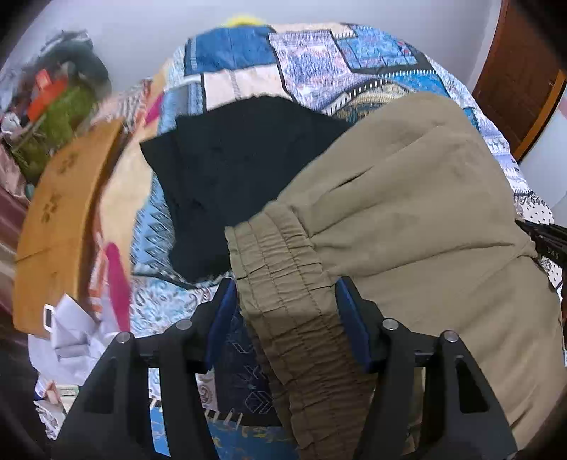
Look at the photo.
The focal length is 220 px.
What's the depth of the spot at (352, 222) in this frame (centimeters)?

13.2 centimeters.

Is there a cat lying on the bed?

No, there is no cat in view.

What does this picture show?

Black grippers hold a khaki garment with a gathered elastic band above a bed with a patchwork-patterned cover, where a black piece of cloth is also lying.

